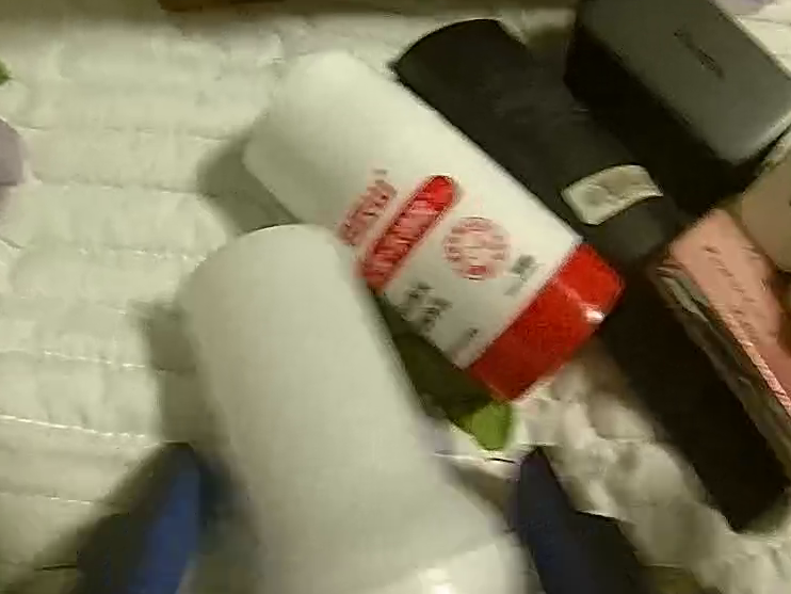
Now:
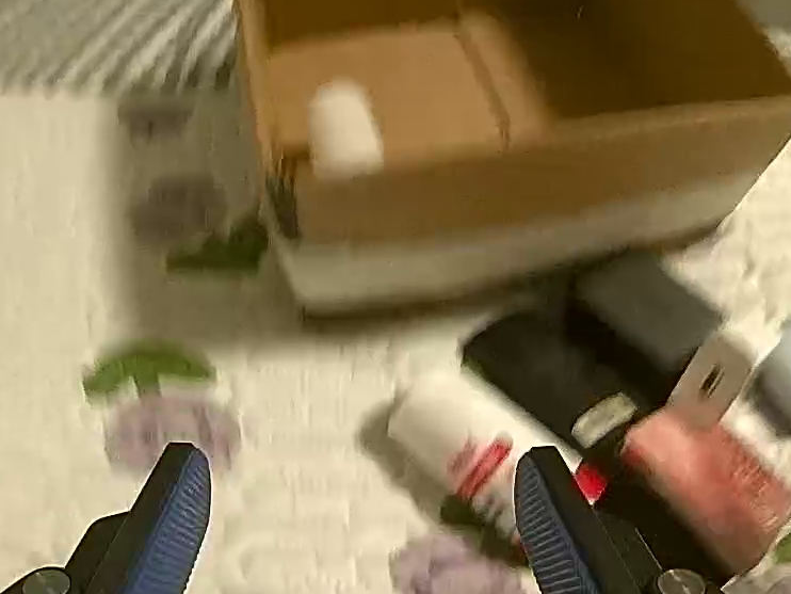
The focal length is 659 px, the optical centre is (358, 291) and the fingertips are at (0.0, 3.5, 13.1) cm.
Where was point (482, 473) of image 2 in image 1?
[402, 238]
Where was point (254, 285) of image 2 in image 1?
out of view
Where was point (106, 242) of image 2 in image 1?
out of view
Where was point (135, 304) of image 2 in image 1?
out of view
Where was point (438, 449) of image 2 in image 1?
[327, 191]
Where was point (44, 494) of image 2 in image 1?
out of view
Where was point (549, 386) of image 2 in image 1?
[528, 129]
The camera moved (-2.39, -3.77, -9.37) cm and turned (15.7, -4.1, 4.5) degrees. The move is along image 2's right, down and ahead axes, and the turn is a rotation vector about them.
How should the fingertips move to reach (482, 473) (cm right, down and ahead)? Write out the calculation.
Match in image 1: (402, 238)
Lens distortion: too large to triangulate
Depth ≈ 21.0 cm
Right of the camera ≈ 4.1 cm
Down from the camera ≈ 6.0 cm
Offset = (right, down, depth) - fingertips = (4.1, 6.0, 21.0) - (0.0, 3.5, 13.1) = (4.1, 2.5, 7.9) cm
Between the fingers? no
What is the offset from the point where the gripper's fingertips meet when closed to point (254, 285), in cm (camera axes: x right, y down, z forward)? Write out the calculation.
Match in image 1: out of view, so can't triangulate
Depth ≈ 28.6 cm
Right of the camera = (x - centre x) * depth / focal length = (254 - 358) * 28.6 / 659 = -4.5 cm
Down from the camera = (y - centre y) * depth / focal length = (285 - 291) * 28.6 / 659 = -0.3 cm
Offset = (right, down, depth) - fingertips = (-4.5, -0.3, 28.6) - (0.0, 3.5, 13.1) = (-4.5, -3.8, 15.5) cm
Between the fingers? no
